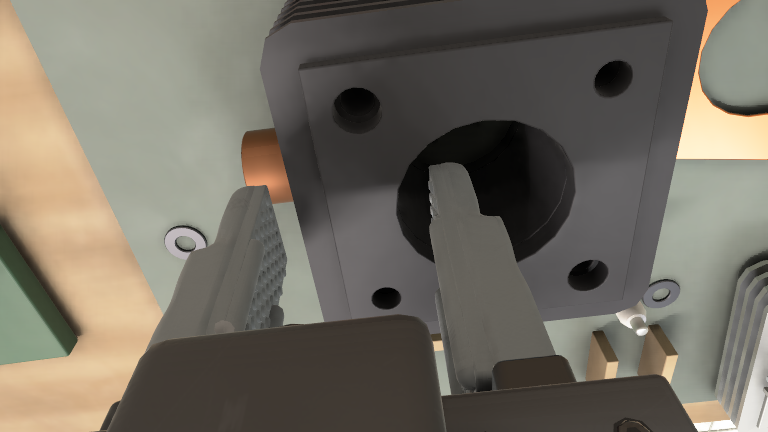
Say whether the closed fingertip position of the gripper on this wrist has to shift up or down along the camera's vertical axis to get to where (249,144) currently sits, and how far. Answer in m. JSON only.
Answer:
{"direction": "up", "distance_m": 0.024}

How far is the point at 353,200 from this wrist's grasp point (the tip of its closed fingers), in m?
0.008

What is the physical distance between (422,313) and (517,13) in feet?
0.321

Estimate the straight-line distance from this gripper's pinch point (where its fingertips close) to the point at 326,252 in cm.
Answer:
1.7

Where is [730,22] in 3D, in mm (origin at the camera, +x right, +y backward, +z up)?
(129, -197, 72)

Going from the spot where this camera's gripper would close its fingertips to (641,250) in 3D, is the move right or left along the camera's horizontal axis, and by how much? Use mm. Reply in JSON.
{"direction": "right", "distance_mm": 93}

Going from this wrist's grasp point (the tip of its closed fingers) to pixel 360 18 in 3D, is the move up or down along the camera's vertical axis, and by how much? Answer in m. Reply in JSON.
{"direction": "up", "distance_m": 0.047}

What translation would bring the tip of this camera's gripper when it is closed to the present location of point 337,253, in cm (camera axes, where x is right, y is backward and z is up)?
(-0.5, -0.4, -1.2)

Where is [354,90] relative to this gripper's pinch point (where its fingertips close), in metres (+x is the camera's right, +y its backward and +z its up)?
(0.000, -0.004, 0.038)

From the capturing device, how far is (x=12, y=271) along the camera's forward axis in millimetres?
245

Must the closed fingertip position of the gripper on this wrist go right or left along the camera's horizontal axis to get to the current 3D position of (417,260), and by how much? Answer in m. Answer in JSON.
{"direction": "right", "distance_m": 0.019}

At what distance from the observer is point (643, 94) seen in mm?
137

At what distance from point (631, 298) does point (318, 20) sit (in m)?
0.138

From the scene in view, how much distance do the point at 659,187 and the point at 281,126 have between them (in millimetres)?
112

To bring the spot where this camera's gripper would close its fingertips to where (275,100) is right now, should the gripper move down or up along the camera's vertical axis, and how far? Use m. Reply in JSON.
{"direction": "up", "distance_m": 0.030}

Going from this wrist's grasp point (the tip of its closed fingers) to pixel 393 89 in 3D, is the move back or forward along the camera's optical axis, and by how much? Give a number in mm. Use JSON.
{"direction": "back", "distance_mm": 25}

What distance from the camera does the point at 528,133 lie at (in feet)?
0.640

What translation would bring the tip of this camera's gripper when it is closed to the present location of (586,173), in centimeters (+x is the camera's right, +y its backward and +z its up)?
(6.6, 0.9, 1.2)

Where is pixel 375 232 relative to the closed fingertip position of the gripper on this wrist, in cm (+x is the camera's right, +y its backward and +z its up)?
(0.6, 0.0, -0.5)

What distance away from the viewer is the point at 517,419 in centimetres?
6.8
